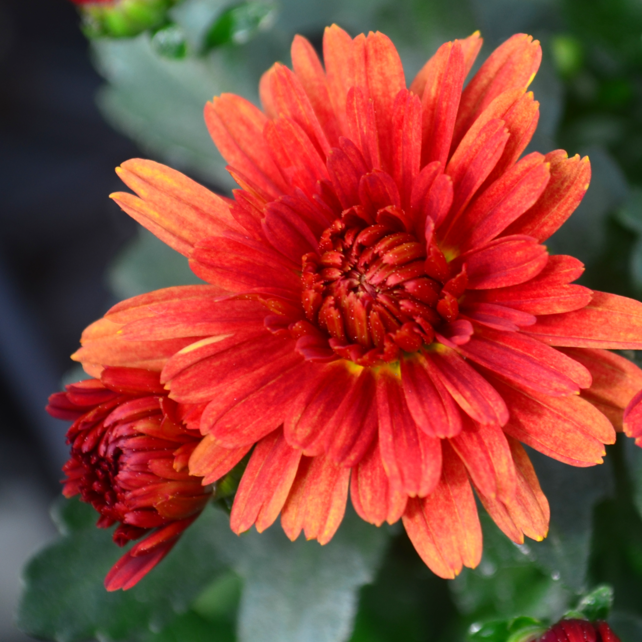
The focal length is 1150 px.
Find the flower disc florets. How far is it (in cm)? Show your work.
Location: (378, 288)
Edge pixels: (303, 256), (454, 319)
Size in pixels = √((454 − 303)² + (319 − 256)²) = 164 px
Actual size ≈ 1.7 cm
Distance from the camera = focal length × actual size ÷ size in pixels = 1150 × 1.7 ÷ 164 = 11.9 cm
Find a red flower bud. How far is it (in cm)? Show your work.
Location: (131, 465)
Edge pixels: (105, 369), (156, 564)
Size in pixels = √((156 − 105)² + (564 − 369)²) = 202 px
Actual size ≈ 2.0 cm
Distance from the camera = focal length × actual size ÷ size in pixels = 1150 × 2.0 ÷ 202 = 11.4 cm
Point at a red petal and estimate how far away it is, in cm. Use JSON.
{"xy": [600, 325], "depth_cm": 11.1}
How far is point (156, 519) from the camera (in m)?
0.116
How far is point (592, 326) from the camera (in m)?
0.111
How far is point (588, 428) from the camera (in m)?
0.110
